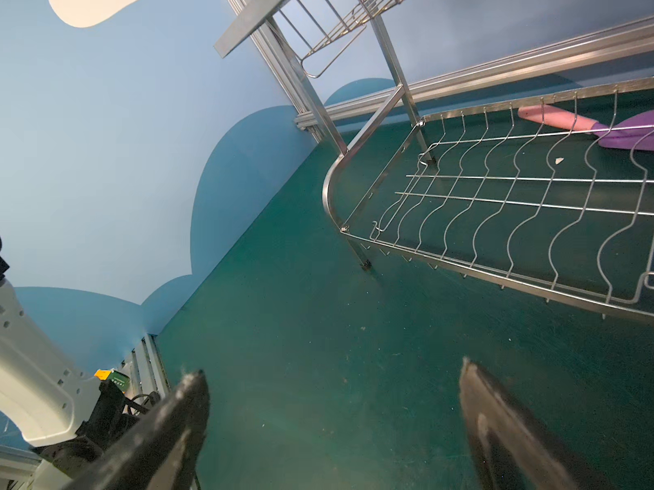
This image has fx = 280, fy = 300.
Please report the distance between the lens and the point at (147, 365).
Estimated at 61.2 centimeters.

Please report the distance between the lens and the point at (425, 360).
Estimated at 30.7 centimeters.

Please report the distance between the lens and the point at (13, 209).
Estimated at 51.6 centimeters.

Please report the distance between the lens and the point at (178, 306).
Estimated at 73.0 centimeters.

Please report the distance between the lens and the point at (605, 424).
Estimated at 21.2 centimeters.

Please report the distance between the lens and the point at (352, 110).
Estimated at 67.7 centimeters.

